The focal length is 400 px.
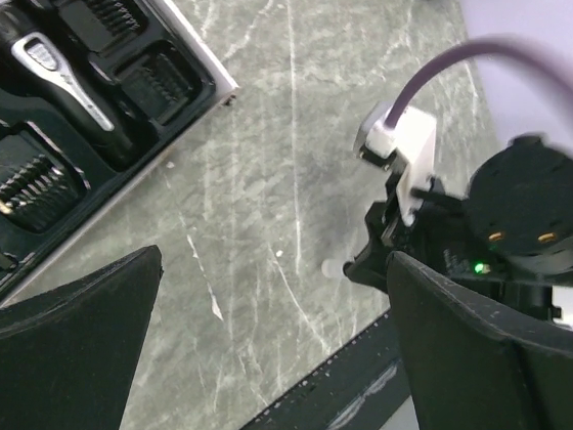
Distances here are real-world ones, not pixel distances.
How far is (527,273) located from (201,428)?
0.976 ft

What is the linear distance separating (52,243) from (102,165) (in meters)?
0.062

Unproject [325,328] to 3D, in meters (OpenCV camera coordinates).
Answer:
(0.044, 0.127, 0.451)

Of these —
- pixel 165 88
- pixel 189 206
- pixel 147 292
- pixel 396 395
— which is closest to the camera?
pixel 147 292

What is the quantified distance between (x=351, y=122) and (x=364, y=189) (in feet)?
0.282

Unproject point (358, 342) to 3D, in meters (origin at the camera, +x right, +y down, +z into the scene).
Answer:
(0.086, 0.151, 0.476)

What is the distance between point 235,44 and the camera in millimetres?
410

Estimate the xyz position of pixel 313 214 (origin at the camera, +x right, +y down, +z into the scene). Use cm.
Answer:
(3.1, -0.1, 45.3)

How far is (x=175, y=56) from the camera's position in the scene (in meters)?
0.317

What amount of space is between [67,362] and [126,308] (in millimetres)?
32

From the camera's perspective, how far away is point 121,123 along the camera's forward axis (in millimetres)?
297

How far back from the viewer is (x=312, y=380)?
0.433 m

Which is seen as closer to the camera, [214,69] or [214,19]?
[214,69]

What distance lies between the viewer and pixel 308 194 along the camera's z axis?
451 mm

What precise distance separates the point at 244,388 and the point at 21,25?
0.345 metres

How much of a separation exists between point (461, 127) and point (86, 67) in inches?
22.26

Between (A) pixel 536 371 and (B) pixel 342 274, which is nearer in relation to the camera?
(A) pixel 536 371

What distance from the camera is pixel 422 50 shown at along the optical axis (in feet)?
1.965

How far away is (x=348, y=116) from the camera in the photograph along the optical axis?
496 mm

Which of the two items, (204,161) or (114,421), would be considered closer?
(114,421)

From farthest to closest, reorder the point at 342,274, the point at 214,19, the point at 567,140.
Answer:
the point at 567,140 → the point at 342,274 → the point at 214,19

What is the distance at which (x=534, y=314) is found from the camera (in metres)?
0.472

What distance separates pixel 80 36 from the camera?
0.921 feet
